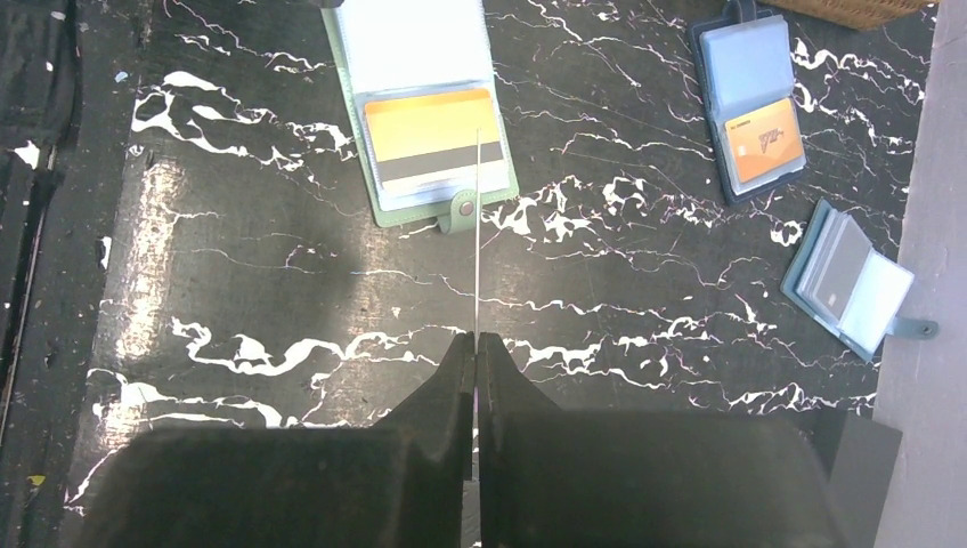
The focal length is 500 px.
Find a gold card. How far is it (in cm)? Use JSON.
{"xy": [763, 137], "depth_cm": 43.4}
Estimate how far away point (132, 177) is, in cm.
26.9
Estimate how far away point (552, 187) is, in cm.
36.8
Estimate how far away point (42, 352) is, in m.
0.260
